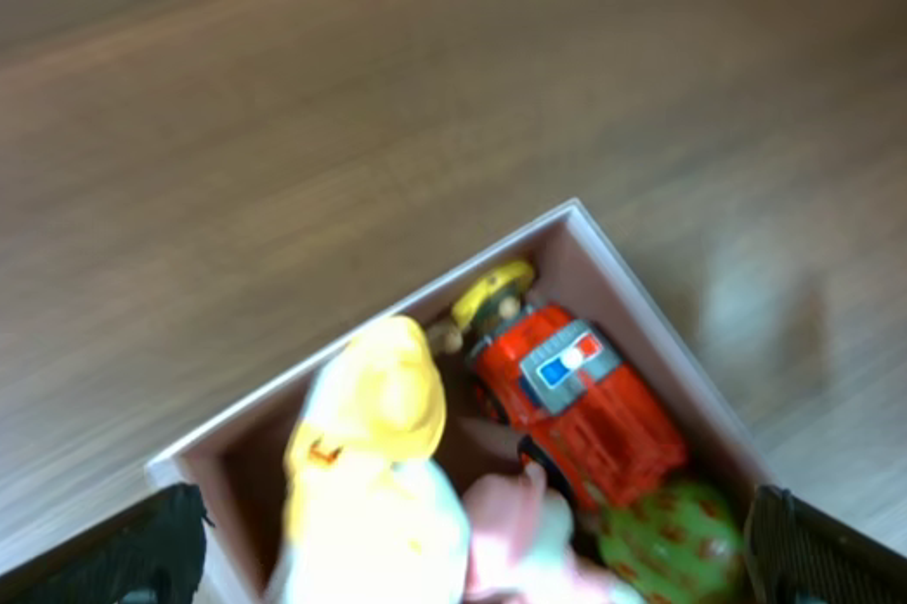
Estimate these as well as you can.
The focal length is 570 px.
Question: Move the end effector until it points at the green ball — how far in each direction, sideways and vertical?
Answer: Move the gripper 83 millimeters right and 118 millimeters down.

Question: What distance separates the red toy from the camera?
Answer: Roughly 245 millimeters from the viewpoint.

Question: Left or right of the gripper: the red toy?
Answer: For the red toy, it's right.

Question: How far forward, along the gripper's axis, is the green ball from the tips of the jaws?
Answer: 102 millimeters forward.

